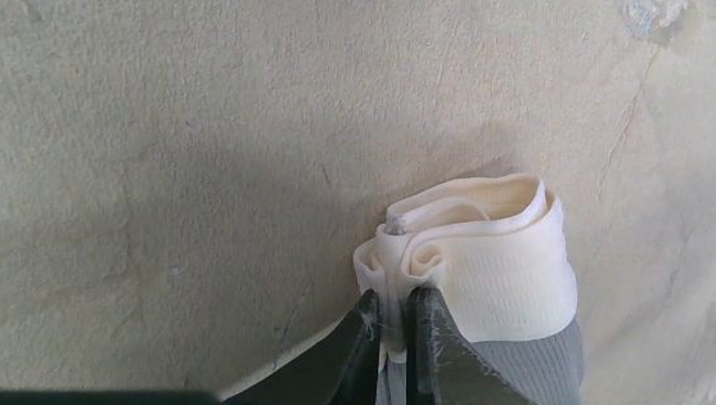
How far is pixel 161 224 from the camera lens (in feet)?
0.405

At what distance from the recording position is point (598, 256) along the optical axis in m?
0.213

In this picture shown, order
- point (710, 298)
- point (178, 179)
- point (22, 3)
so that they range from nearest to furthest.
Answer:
point (22, 3) < point (178, 179) < point (710, 298)

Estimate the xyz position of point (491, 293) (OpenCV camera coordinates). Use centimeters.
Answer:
(3.6, 2.5, 14.5)

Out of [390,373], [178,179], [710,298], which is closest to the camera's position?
[178,179]

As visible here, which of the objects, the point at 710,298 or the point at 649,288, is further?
the point at 710,298

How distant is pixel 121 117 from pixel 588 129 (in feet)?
0.487

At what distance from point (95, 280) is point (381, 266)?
0.066m

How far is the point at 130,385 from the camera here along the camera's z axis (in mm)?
128

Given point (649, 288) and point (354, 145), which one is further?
point (649, 288)

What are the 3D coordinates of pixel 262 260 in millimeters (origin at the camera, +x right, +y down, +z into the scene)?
(-22, 14, 137)

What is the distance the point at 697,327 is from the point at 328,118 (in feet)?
0.848

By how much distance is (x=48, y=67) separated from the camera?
0.107m

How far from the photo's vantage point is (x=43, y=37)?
10.5cm

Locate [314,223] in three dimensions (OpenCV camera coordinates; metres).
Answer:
(-0.010, 0.005, 0.142)

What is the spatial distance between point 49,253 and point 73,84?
0.107 feet

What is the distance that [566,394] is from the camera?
0.174 meters

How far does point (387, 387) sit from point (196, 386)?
0.053 m

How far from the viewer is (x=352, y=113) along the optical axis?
14.0 centimetres

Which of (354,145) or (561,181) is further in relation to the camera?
(561,181)

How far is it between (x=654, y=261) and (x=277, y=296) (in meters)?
0.184

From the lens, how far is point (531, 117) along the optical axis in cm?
17.3

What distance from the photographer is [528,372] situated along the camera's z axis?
161 millimetres
